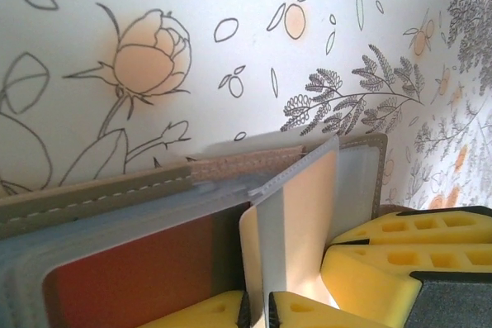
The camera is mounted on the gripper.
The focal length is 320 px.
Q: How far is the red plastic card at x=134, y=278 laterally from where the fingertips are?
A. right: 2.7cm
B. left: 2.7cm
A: B.
